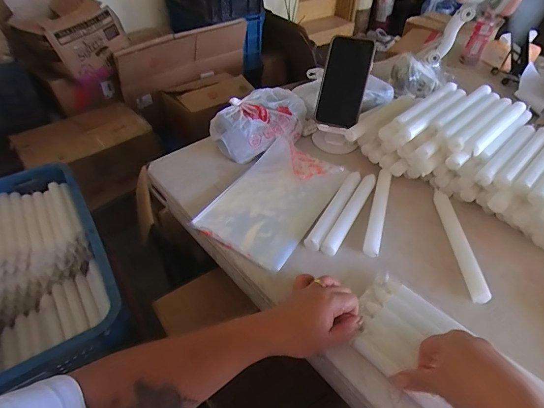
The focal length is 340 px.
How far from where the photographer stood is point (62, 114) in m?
1.438

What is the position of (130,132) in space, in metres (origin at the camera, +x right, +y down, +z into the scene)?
(-0.545, -0.276, 1.303)

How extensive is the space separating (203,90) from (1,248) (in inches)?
44.91

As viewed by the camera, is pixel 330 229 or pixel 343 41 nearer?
pixel 330 229

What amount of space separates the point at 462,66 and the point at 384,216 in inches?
32.60

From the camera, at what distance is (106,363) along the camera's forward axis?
0.351 meters

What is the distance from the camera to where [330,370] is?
0.389 metres

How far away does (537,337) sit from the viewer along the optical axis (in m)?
0.405

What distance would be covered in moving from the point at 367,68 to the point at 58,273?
764 millimetres

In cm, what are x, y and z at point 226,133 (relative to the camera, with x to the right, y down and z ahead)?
(-8.2, -12.7, 61.0)

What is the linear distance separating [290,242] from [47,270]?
0.560 metres

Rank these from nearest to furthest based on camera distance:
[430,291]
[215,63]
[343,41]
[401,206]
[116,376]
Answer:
[116,376] → [430,291] → [401,206] → [343,41] → [215,63]

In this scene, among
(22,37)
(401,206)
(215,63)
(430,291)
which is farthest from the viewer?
(215,63)

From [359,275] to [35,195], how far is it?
2.633 feet

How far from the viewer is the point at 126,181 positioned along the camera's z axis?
1.326 m

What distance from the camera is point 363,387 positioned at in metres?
0.369

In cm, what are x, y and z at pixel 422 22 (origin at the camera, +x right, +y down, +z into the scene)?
(83.5, -100.4, 187.3)

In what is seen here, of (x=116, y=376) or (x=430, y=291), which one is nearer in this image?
(x=116, y=376)

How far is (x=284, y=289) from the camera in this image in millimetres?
442

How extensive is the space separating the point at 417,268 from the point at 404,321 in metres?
0.102

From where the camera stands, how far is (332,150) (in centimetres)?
70.5

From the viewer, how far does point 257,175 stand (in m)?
0.598
